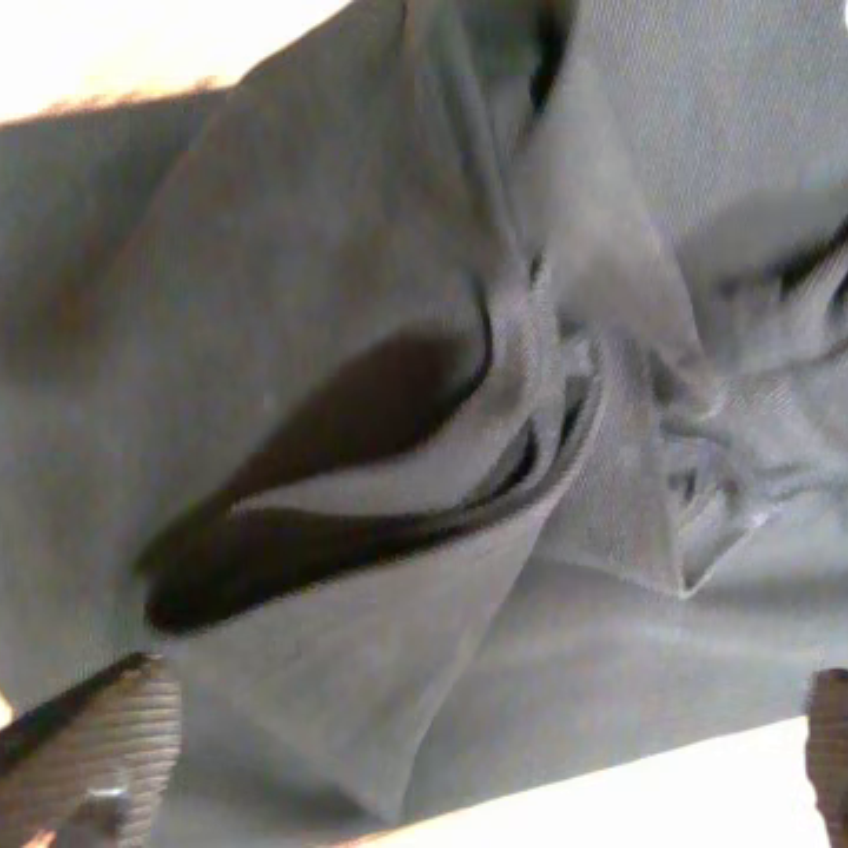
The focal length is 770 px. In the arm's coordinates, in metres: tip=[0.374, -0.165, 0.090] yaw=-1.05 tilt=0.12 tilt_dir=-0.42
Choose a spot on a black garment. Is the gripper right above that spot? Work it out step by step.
Black garment: pixel (507, 380)
Spot straight below the gripper: (457, 467)
Error right in the picture ~ 0.010 m
Error up in the picture ~ 0.019 m
Picture right, in the arm's axes = (cos(yaw), sin(yaw)) = (cos(-1.05), sin(-1.05)) = (0.498, -0.867)
Picture up, in the arm's axes = (-sin(yaw), cos(yaw)) = (0.867, 0.498)
Move = error right * picture right + error up * picture up = 0.010 * (0.498, -0.867) + 0.019 * (0.867, 0.498) = (0.021, 0.001) m
New position = tip + move = (0.374, -0.165) + (0.021, 0.001) = (0.395, -0.164) m
Length of the move = sqrt(0.021**2 + 0.001**2) = 0.021 m
Lined up (within 0.02 m)? 0.021 >= 0.02, so no
